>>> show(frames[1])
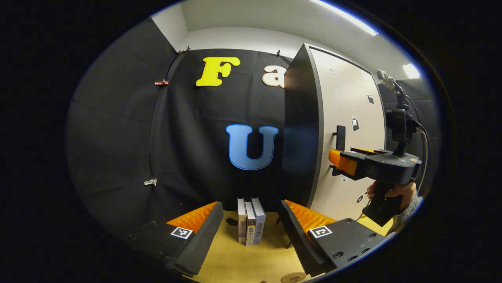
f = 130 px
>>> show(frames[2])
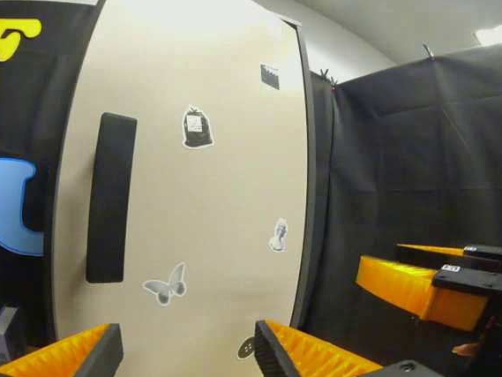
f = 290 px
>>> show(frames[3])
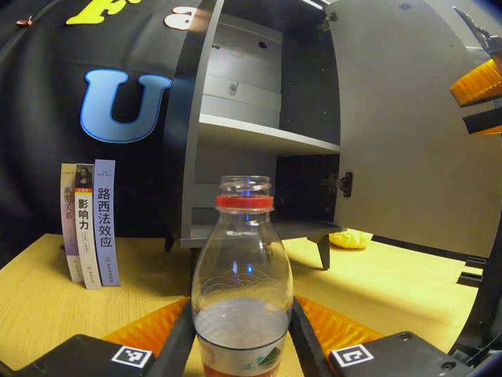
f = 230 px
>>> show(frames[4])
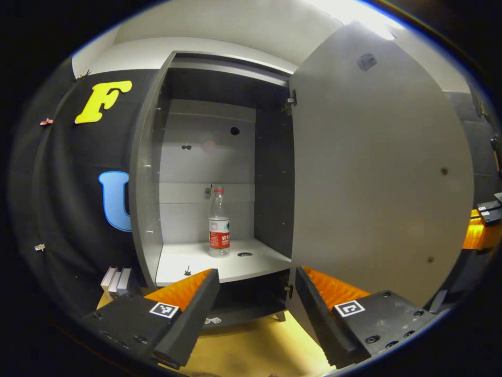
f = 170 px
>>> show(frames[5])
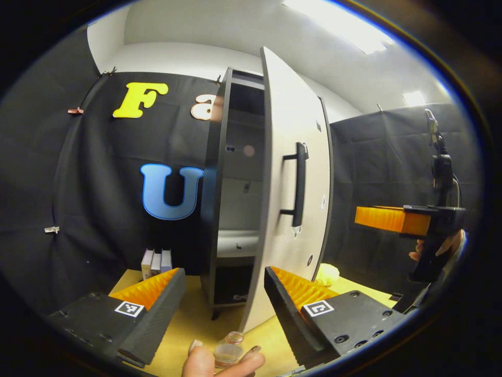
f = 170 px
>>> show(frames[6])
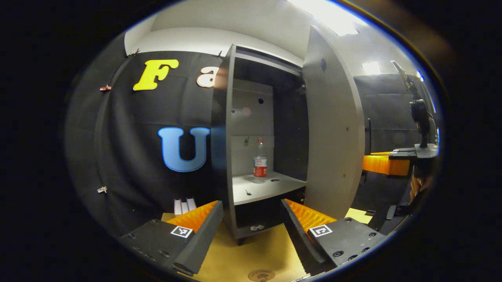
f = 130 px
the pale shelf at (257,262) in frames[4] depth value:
423 millimeters
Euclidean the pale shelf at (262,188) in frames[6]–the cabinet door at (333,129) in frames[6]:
390 millimeters
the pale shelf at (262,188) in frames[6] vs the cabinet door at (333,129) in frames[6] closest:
the cabinet door
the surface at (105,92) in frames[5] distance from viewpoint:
586 millimeters
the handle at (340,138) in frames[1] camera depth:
254 millimeters
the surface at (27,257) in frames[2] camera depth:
573 millimeters
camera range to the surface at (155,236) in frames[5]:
702 millimeters
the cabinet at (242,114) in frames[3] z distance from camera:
670 millimeters
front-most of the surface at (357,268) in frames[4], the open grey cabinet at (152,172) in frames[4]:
the surface at (357,268) in frames[4]
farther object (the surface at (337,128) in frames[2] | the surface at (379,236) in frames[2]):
the surface at (337,128) in frames[2]
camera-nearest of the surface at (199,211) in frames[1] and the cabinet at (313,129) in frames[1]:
the surface at (199,211) in frames[1]
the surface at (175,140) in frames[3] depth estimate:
377 millimeters
